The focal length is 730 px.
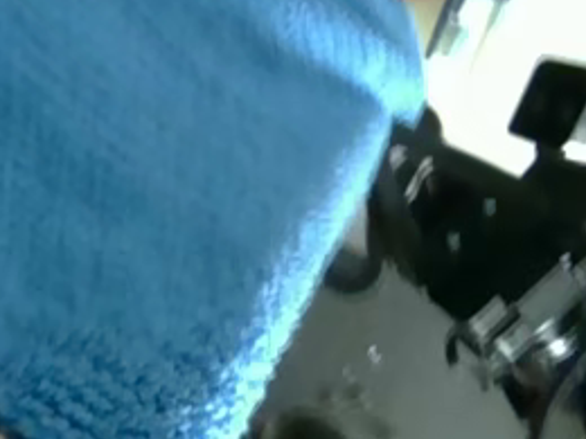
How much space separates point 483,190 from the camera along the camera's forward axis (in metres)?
0.342

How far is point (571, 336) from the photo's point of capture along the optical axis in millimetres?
365

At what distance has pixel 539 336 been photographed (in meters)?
0.351

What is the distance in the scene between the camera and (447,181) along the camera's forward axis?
0.343 metres

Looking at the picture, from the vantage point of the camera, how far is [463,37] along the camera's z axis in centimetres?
148.7

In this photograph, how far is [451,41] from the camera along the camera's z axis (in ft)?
4.603

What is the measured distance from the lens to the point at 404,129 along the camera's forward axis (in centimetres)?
33.3

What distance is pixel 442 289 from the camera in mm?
341

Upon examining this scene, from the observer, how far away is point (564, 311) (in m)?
0.349
